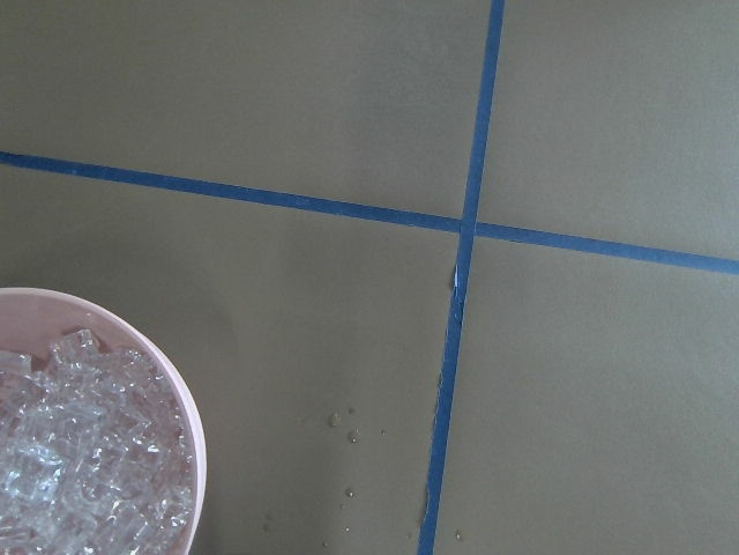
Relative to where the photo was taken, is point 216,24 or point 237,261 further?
point 216,24

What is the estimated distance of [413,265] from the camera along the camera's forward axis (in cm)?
38.0

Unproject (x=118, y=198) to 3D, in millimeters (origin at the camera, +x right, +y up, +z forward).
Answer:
(-183, 56, 387)

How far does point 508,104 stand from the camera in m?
0.397

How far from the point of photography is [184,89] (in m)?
0.398

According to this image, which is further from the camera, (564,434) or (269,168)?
(269,168)

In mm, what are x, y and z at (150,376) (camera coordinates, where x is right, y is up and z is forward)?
(-136, -62, 330)

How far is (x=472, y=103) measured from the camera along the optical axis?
39.7 centimetres

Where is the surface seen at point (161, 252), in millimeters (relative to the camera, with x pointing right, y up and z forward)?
(-150, 16, 381)

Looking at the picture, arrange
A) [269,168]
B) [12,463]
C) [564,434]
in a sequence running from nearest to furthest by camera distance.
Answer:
[12,463] → [564,434] → [269,168]

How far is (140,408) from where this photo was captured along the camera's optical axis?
327 mm

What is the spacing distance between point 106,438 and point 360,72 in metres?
0.302

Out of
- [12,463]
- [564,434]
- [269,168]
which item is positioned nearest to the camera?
[12,463]

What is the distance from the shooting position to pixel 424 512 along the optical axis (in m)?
0.357

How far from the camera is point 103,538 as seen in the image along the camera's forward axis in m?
0.302

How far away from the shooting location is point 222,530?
0.355 metres

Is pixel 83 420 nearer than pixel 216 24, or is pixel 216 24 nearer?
pixel 83 420

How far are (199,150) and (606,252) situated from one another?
0.304 meters

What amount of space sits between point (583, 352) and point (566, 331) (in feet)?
0.060

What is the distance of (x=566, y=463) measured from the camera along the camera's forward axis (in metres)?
0.362

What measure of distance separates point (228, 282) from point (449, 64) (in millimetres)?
230

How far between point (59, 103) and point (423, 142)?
27.2cm

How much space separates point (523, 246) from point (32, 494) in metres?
0.341
